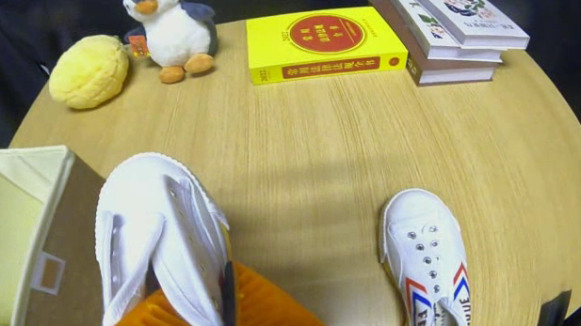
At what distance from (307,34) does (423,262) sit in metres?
0.431

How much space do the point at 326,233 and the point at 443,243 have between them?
12.9 centimetres

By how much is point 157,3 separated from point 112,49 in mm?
137

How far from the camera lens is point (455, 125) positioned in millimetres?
398

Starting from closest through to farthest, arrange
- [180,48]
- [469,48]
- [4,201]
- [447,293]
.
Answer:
[447,293], [4,201], [469,48], [180,48]

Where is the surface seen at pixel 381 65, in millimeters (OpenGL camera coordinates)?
(153, 172, -459)

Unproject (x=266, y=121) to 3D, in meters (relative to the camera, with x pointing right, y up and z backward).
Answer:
(-0.034, 0.067, -0.431)

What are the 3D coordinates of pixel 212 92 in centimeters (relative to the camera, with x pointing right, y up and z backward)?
(-12.3, 13.1, -47.4)

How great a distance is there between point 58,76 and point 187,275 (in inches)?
20.38

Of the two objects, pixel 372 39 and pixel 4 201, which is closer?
pixel 4 201

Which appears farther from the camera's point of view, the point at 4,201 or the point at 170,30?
the point at 170,30

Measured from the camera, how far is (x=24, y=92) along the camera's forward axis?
714mm

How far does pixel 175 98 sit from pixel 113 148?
14.2 centimetres

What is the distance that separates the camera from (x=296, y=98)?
451mm

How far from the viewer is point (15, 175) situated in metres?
0.261

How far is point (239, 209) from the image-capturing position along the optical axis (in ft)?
1.175

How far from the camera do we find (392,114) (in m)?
0.420

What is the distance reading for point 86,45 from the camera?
0.424m

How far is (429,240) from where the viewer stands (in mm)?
268

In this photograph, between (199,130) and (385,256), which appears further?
(199,130)

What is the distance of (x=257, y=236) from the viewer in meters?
0.336

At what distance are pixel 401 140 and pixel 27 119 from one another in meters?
0.734

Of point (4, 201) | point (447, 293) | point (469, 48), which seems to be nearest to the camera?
point (447, 293)
